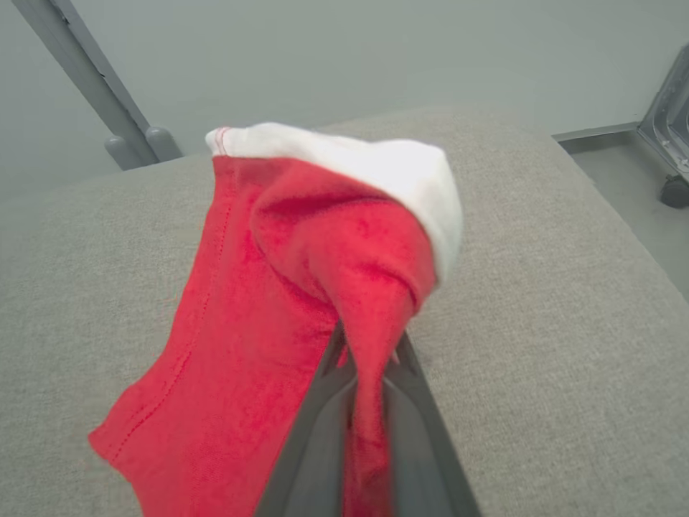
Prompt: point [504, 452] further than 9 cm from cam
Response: yes

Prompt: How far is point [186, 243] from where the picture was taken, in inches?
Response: about 10.3 in

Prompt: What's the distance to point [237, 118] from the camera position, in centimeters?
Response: about 62.3 cm

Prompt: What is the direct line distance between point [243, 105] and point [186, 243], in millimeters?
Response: about 426 mm

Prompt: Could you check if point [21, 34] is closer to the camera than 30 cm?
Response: no

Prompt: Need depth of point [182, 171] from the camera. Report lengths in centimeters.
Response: about 33.4 cm

